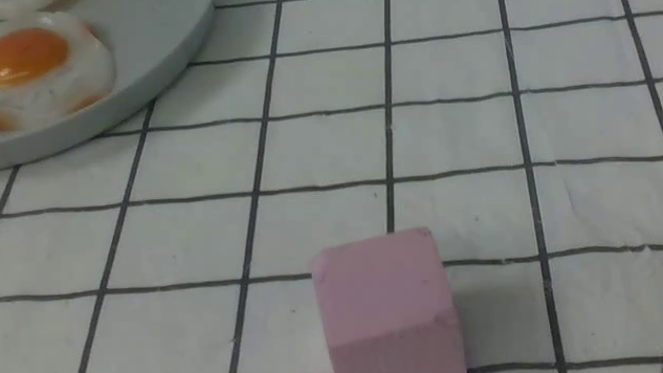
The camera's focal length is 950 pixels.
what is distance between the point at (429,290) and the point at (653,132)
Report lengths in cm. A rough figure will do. 13 centimeters.
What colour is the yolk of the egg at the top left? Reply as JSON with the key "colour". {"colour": "orange"}
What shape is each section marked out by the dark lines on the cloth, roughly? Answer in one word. Square
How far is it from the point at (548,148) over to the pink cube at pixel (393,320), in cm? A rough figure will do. 12 centimeters.
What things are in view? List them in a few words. Pink block, plate with fried egg, checked cloth
